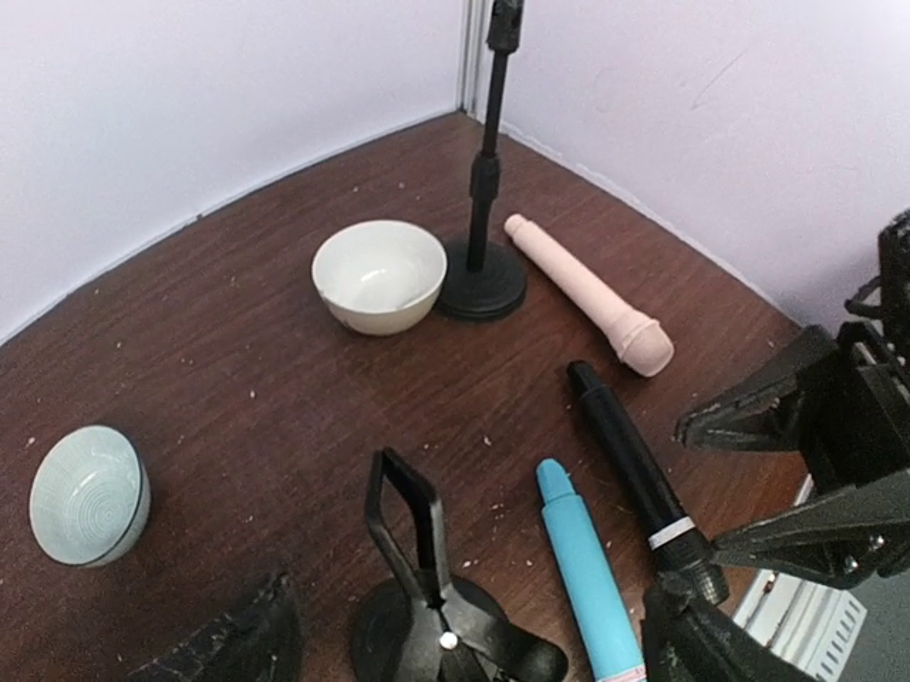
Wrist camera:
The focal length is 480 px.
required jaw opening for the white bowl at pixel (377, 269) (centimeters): 11.3
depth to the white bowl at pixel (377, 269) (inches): 17.8
